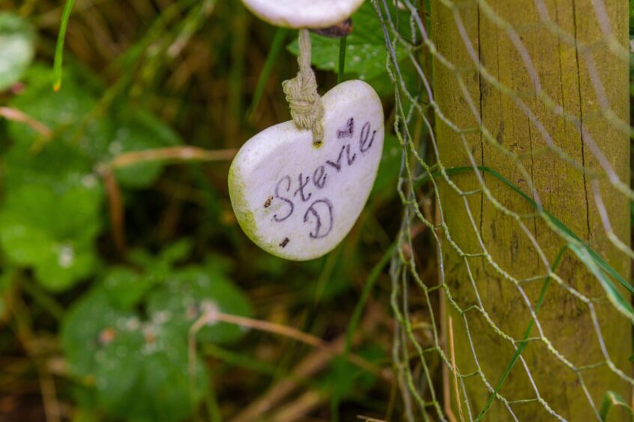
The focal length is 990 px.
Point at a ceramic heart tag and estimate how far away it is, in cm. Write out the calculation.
Pixel: (309, 176)
Edges: (254, 241), (377, 96)
Size in the image = √((377 - 254)² + (241 - 96)²) = 190 px
Actual size ≈ 5.6 cm
Distance from the camera = focal length × actual size / size in the image = 990 × 5.6 / 190 = 29.2 cm
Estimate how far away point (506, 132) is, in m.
0.286
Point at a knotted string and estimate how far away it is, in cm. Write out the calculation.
Pixel: (306, 93)
Edges: (300, 29), (316, 146)
Size in the image = √((316 - 300)² + (146 - 29)²) = 118 px
Actual size ≈ 3.3 cm
Distance from the camera = focal length × actual size / size in the image = 990 × 3.3 / 118 = 27.7 cm
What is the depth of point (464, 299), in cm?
32.0
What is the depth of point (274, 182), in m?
0.284
